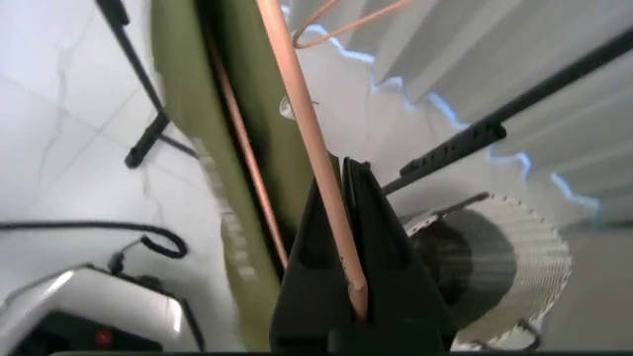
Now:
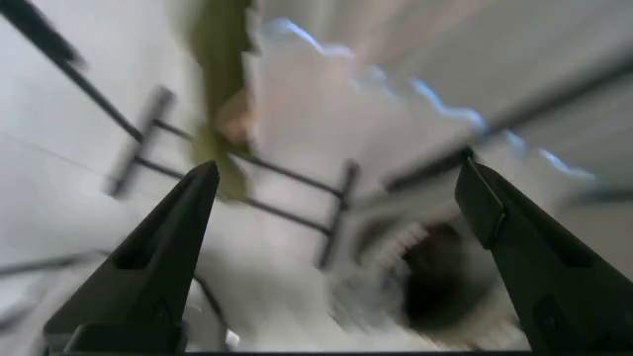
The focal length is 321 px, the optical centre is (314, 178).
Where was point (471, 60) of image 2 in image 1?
[489, 75]
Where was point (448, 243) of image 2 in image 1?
[454, 250]
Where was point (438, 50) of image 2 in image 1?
[459, 62]
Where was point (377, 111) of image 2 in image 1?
[393, 117]
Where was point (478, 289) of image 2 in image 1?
[482, 295]
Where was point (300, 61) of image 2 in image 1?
[324, 62]
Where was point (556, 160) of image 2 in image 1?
[563, 185]
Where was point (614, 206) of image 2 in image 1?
[620, 232]
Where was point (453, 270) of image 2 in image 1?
[457, 277]
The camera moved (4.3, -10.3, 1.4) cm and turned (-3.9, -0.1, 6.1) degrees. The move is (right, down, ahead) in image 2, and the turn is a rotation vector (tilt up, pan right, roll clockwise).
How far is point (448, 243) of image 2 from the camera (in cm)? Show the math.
Match in image 1: (454, 250)
Lens distortion: small
Corrected for the turn = (454, 250) rotated by (3.9, 0.1, -6.1) degrees = (459, 212)
Disparity in y = 212 - 243 = -31 px
Pixels from centre = 212 - 178 = 34 px
Depth = (focal length * move down - pixels from centre * move ahead) / disparity = (321 * (-10.3) - 34 * 1.4) / (-31) = (-3306.3 - 47.6) / (-31) = -3353.9 / (-31) = 108.2 cm
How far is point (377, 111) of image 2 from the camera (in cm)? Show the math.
Match in image 1: (393, 117)
Lens distortion: small
Corrected for the turn = (393, 117) rotated by (3.9, 0.1, -6.1) degrees = (387, 86)
Disparity in y = 86 - 111 = -25 px
Pixels from centre = 86 - 178 = -92 px
Depth = (focal length * move down - pixels from centre * move ahead) / disparity = (321 * (-10.3) - (-92) * 1.4) / (-25) = (-3306.3 - (-128.8)) / (-25) = -3177.5 / (-25) = 127.1 cm
